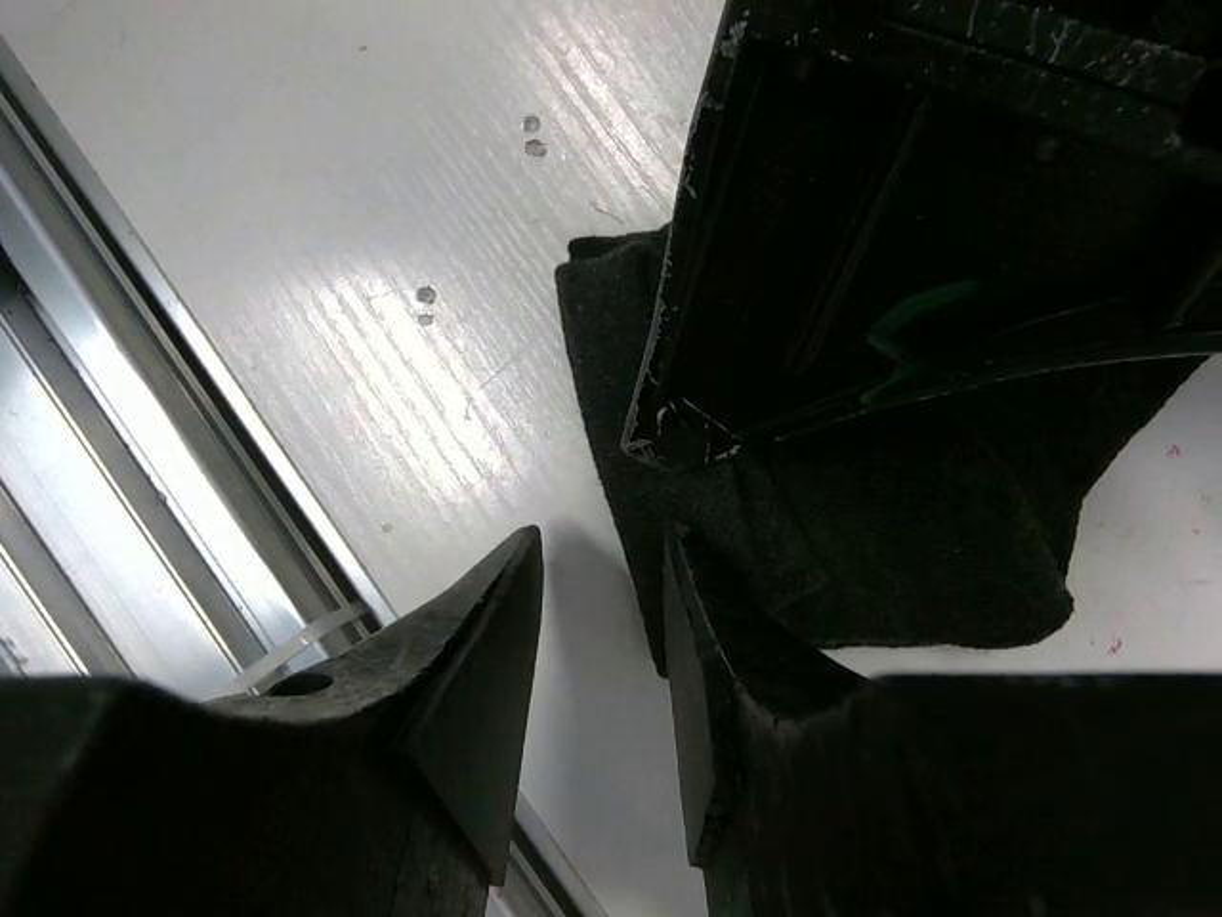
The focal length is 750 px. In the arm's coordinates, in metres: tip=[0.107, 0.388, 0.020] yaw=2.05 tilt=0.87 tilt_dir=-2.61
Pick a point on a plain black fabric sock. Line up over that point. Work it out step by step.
Plain black fabric sock: pixel (909, 526)
Spot straight below the gripper: (605, 540)
Error right in the image ~ 0.060 m
Error up in the image ~ 0.005 m
Image right, in the arm's axes = (cos(yaw), sin(yaw)) = (cos(2.05), sin(2.05)) = (-0.461, 0.887)
Image up, in the arm's axes = (-sin(yaw), cos(yaw)) = (-0.887, -0.461)
Move = error right * image right + error up * image up = 0.060 * (-0.461, 0.887) + 0.005 * (-0.887, -0.461) = (-0.032, 0.051) m
Goal = tip + move = (0.107, 0.388) + (-0.032, 0.051) = (0.075, 0.439) m
Length of the move = sqrt((-0.032)**2 + 0.051**2) = 0.060 m
Lined up before the move (within 0.02 m)? 0.060 >= 0.02, so no
